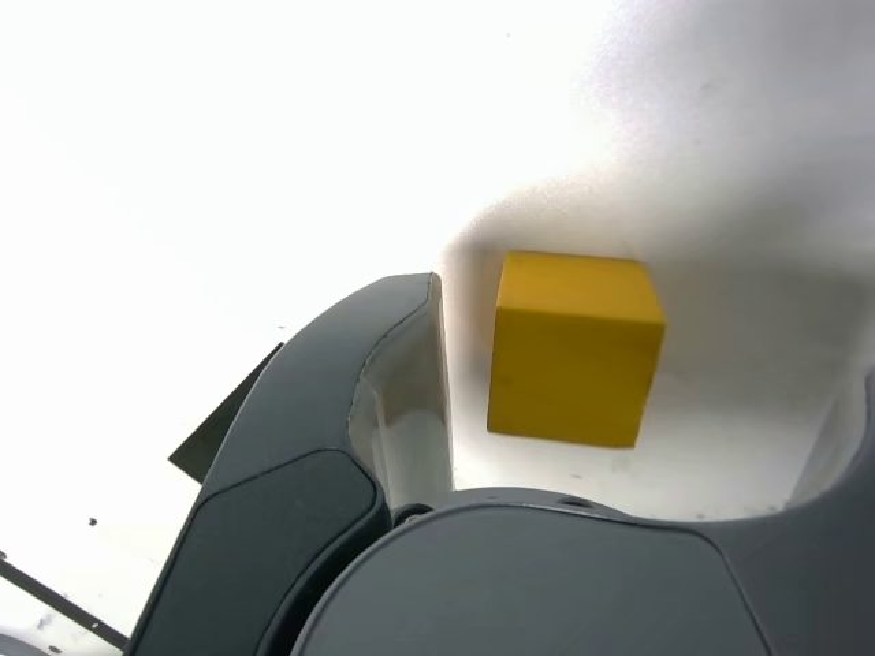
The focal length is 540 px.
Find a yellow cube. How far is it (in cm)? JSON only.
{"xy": [579, 320], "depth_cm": 12.9}
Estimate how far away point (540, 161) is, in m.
0.150
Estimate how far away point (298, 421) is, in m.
0.080
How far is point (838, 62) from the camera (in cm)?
12.6
